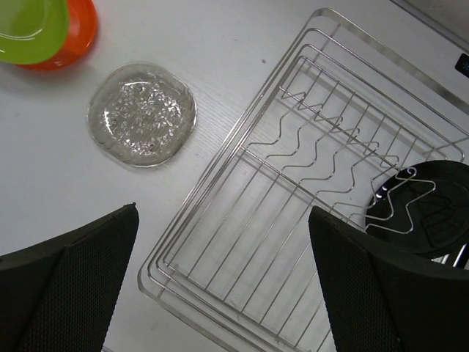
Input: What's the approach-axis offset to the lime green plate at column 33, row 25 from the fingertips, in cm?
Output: It's 33.3 cm.
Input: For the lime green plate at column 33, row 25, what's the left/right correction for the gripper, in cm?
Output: 27.6 cm to the left.
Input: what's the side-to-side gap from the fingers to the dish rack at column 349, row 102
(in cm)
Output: It comes to 18.7 cm to the right.
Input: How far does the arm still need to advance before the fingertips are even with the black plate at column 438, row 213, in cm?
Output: That'd be 10.9 cm.
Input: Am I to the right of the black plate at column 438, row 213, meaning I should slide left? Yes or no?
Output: No.
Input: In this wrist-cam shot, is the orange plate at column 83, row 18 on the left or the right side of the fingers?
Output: My answer: left.
